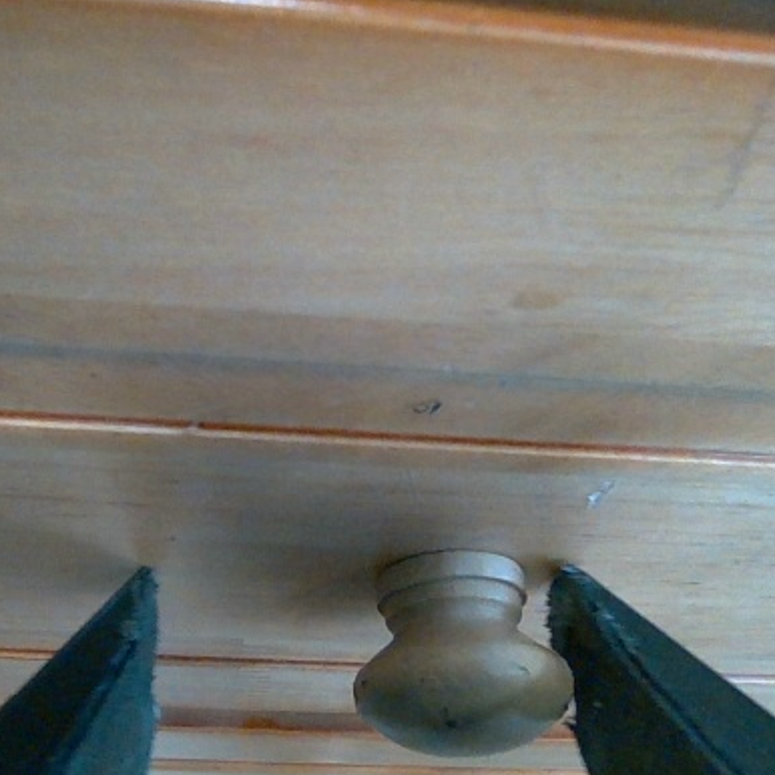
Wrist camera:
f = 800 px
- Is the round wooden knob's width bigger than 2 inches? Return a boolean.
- false
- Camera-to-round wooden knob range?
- approx. 3.4 inches
